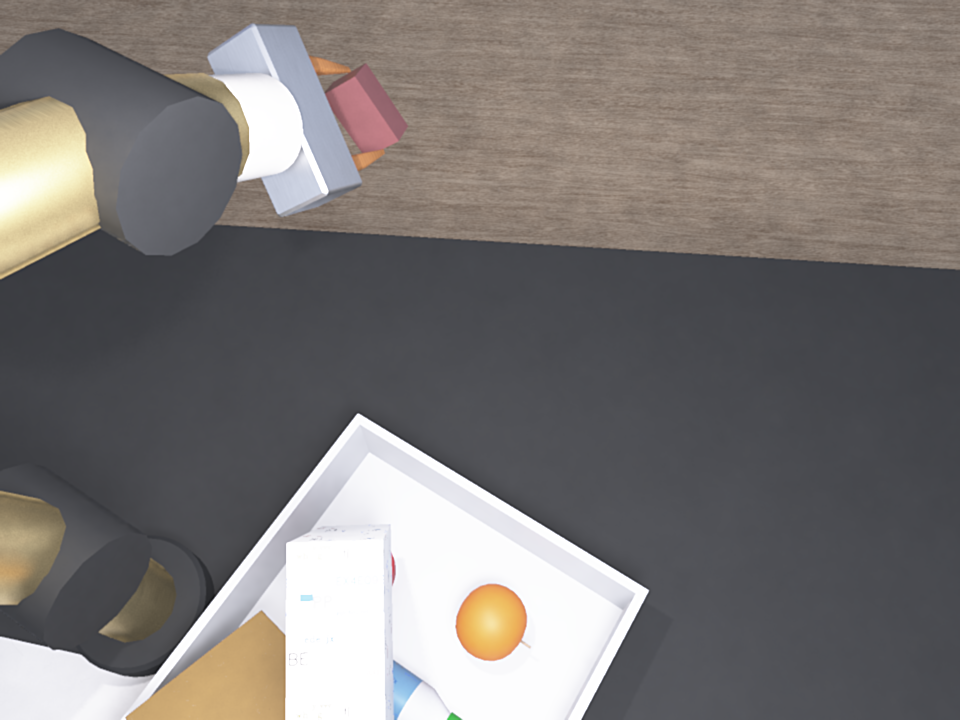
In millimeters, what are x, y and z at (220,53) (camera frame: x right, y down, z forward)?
(-176, -208, 543)

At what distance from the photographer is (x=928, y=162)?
5.853ft

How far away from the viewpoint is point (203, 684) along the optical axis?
23.62 inches

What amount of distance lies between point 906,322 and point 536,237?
35.78 inches

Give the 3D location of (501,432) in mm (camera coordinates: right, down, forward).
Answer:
(22, 74, 816)

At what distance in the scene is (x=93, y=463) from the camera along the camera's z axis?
2.626 feet

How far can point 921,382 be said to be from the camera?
2.763 feet

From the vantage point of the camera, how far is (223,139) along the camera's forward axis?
442 mm

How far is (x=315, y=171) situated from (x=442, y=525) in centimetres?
37.0

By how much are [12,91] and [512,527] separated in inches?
19.77

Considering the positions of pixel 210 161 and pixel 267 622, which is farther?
pixel 267 622

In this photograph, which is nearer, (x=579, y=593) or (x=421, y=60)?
(x=579, y=593)

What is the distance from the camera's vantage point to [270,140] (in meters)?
0.506

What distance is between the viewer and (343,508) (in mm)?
774

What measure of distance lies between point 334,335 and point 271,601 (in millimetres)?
285

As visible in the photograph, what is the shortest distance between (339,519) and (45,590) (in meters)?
0.296

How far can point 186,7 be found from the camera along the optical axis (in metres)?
2.026

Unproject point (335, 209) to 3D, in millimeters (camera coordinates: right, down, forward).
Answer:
(-311, -324, 1723)

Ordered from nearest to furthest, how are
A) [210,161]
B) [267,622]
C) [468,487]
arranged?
1. [210,161]
2. [267,622]
3. [468,487]

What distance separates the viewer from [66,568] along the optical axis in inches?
20.17

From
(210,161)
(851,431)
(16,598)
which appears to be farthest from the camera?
(851,431)

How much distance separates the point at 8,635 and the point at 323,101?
556 mm

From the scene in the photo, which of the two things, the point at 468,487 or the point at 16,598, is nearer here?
the point at 16,598
